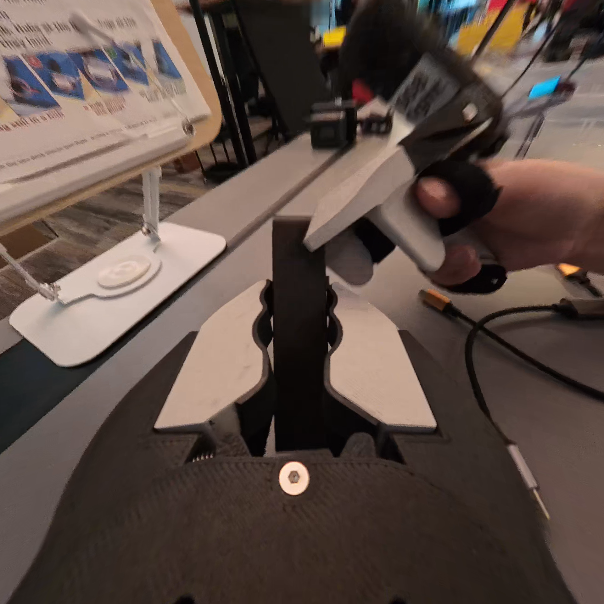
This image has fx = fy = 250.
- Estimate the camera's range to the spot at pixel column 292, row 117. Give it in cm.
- 81.6 centimetres
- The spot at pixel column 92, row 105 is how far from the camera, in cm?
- 19.3 centimetres
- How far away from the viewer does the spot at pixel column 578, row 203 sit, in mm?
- 140 millimetres
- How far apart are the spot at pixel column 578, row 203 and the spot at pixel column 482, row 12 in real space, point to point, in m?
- 2.397 metres
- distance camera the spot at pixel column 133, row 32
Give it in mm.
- 214 millimetres
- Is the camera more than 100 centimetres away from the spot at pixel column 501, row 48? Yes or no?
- yes
